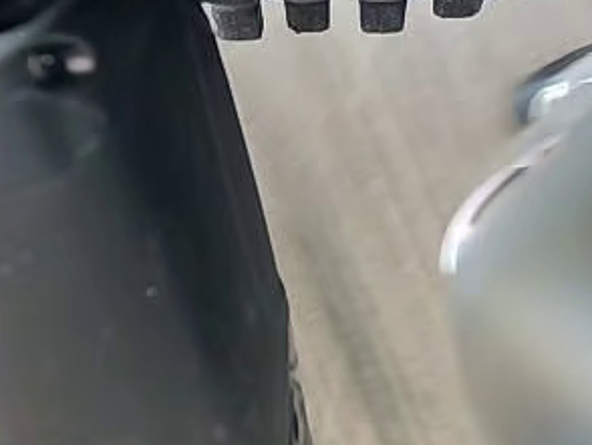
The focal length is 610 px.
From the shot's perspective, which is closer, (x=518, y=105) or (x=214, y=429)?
(x=214, y=429)

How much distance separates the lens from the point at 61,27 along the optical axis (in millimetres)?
42

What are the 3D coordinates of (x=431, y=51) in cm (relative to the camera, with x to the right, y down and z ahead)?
(14.9, -18.8, 64.3)

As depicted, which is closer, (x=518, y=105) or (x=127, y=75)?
(x=127, y=75)

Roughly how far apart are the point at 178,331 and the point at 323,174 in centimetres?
75.9

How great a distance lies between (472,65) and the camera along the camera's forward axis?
621 mm

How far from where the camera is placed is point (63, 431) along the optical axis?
5.7 centimetres

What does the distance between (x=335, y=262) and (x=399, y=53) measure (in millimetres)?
314

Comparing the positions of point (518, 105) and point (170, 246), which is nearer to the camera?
point (170, 246)

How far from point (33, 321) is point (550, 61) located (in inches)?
23.94

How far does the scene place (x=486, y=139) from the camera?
25.25 inches

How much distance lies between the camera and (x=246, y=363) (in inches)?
2.54

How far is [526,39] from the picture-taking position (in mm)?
575

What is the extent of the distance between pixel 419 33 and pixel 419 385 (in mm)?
464

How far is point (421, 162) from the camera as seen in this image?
0.70 m

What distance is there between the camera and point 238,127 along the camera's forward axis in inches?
2.76

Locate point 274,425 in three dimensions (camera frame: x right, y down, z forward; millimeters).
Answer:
(-2, 22, 71)

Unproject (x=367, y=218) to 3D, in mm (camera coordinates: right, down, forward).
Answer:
(92, -6, 786)

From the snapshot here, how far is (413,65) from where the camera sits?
0.66 metres
